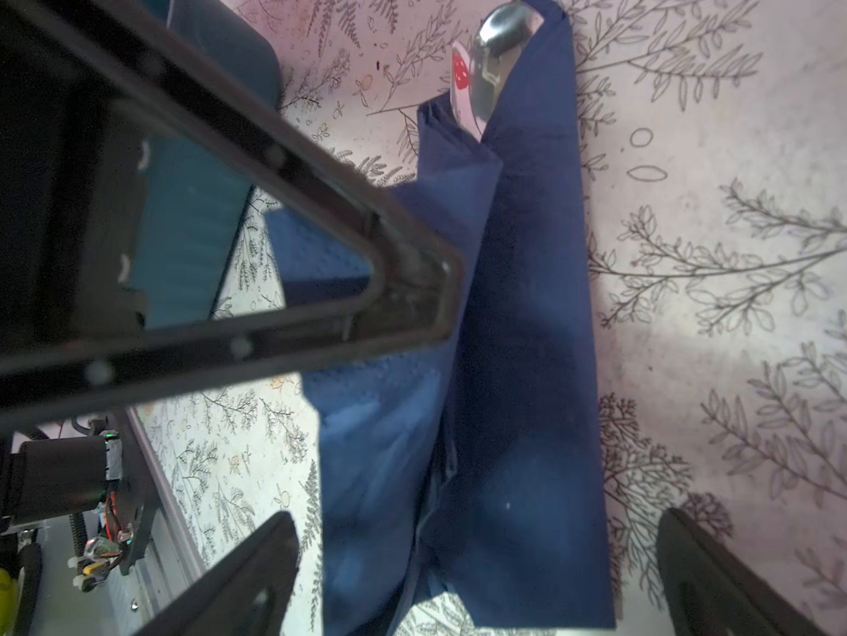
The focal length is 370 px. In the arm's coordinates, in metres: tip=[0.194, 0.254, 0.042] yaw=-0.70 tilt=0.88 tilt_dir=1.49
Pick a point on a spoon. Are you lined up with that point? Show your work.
Spoon: pixel (498, 34)
Going straight down, the gripper lands at: (524, 509)
Offset right in the picture ≈ 0.000 m
Offset up in the picture ≈ 0.161 m
Picture right, in the arm's axes = (cos(yaw), sin(yaw)) = (cos(-0.70), sin(-0.70)) = (0.765, -0.644)
Picture up, in the arm's axes = (-sin(yaw), cos(yaw)) = (0.644, 0.765)
Move = offset right · picture right + offset up · picture up = 0.000 · (0.765, -0.644) + 0.161 · (0.644, 0.765) = (0.104, 0.123) m
Target = tip + move = (0.194, 0.254) + (0.104, 0.123) = (0.298, 0.377) m
Distance to move = √(0.104² + 0.123²) = 0.161 m
Lined up (within 0.02 m)? 0.161 ≥ 0.02, so no
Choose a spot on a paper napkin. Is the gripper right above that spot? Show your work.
Paper napkin: pixel (526, 372)
Going straight down, the gripper lands at: (524, 509)
Offset right in the picture ≈ 0.003 m
Offset up in the picture ≈ 0.040 m
Picture right, in the arm's axes = (cos(yaw), sin(yaw)) = (cos(-0.70), sin(-0.70)) = (0.765, -0.644)
Picture up, in the arm's axes = (-sin(yaw), cos(yaw)) = (0.644, 0.765)
Move = offset right · picture right + offset up · picture up = 0.003 · (0.765, -0.644) + 0.040 · (0.644, 0.765) = (0.028, 0.029) m
Target = tip + move = (0.194, 0.254) + (0.028, 0.029) = (0.222, 0.283) m
Distance to move = √(0.028² + 0.029²) = 0.040 m
Lined up (within 0.02 m)? 0.040 ≥ 0.02, so no
